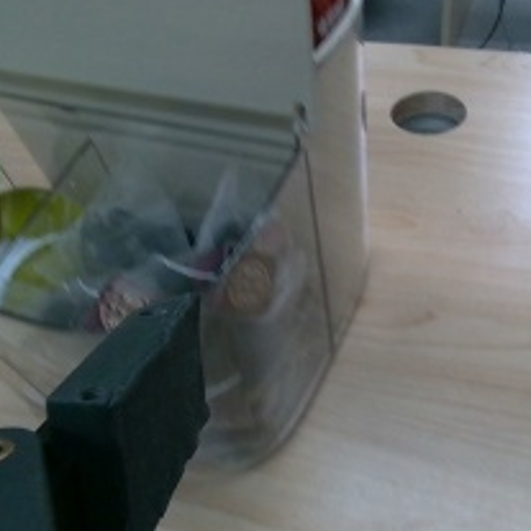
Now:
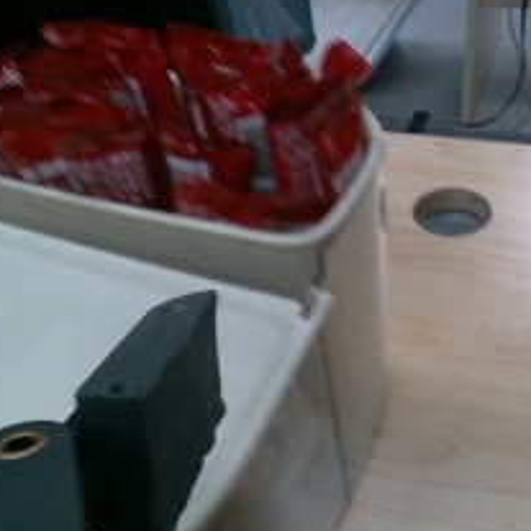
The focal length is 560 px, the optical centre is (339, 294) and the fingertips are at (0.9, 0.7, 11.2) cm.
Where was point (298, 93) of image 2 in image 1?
out of view
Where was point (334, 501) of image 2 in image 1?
[320, 358]
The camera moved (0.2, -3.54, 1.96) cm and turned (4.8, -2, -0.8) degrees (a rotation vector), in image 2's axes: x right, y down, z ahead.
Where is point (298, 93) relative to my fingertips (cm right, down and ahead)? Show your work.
Same point in image 1: out of view, so can't triangulate
Depth ≈ 15.4 cm
Right of the camera = (x - centre x) · depth / focal length = (298 - 339) · 15.4 / 560 = -1.1 cm
Down from the camera = (y - centre y) · depth / focal length = (93 - 294) · 15.4 / 560 = -5.5 cm
From the fingertips = (right, down, depth) - fingertips = (-1.1, -5.5, 15.4) - (0.9, 0.7, 11.2) = (-2.0, -6.2, 4.2) cm
Between the fingers? no
